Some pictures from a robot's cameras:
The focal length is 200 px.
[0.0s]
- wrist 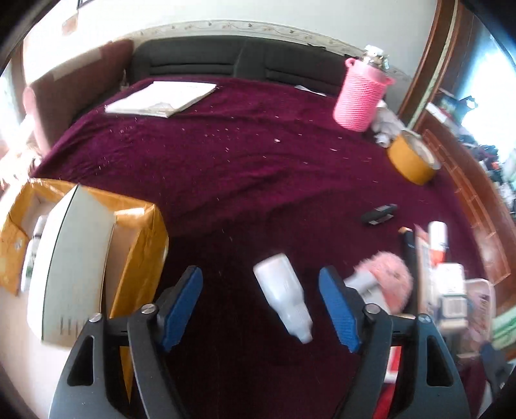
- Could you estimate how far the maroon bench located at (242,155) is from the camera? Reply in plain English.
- Around 22.8 cm.
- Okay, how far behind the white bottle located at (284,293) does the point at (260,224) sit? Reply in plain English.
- The point at (260,224) is farther by 5.5 cm.
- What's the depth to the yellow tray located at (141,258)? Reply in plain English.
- The depth is 10.5 cm.
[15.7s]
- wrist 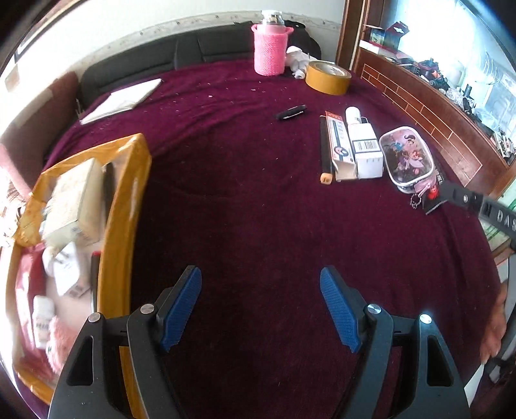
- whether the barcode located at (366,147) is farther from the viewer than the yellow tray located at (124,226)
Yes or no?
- Yes.
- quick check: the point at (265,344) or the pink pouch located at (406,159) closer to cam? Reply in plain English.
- The point at (265,344) is closest.
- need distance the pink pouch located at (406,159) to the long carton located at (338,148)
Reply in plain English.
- About 9.6 cm apart.
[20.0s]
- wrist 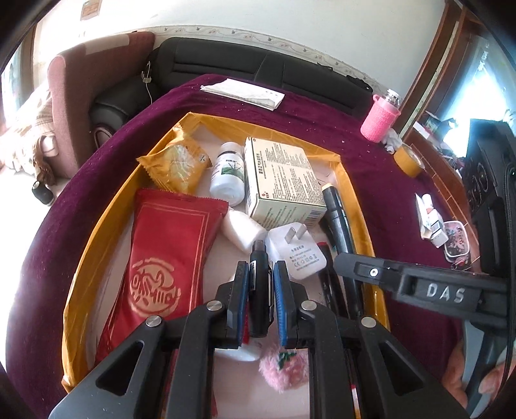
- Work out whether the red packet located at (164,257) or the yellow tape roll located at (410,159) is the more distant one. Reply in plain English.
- The yellow tape roll sits farther back.
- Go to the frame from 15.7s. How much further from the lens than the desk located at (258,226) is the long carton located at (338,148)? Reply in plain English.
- That's about 4.0 cm.
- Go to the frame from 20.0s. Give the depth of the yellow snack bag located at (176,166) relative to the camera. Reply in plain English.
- The yellow snack bag located at (176,166) sits about 16.1 cm away.
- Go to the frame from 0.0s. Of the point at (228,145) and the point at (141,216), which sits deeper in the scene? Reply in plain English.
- the point at (228,145)
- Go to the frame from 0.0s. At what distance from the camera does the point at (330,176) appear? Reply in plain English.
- 23.2 cm from the camera.
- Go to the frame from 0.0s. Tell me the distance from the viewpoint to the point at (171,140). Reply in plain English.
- The depth is 23.2 cm.
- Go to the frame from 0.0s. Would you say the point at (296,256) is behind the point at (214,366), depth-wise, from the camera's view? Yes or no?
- Yes.
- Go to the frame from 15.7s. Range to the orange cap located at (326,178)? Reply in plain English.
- It's 20.8 cm away.
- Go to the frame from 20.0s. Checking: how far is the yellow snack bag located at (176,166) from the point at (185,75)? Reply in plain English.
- Somewhere around 135.9 cm.
